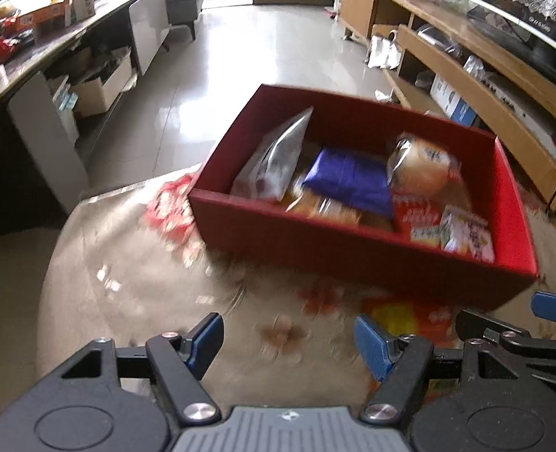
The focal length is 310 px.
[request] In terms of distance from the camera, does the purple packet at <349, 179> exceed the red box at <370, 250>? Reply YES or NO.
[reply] YES
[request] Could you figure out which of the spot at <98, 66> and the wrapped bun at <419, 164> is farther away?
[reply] spot at <98, 66>
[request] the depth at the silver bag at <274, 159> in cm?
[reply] 26.5
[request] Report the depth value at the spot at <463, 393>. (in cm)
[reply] 5.6
